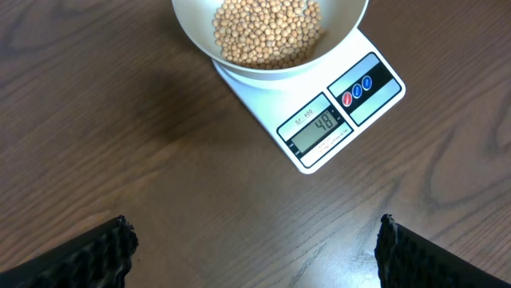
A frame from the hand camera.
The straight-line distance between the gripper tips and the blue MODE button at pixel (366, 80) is 25.1 cm.
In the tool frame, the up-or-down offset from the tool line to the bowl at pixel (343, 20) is 7.0 cm up.
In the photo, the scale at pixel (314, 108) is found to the right of the gripper.
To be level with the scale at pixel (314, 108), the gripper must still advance 20.3 cm.
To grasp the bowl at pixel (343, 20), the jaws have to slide right.
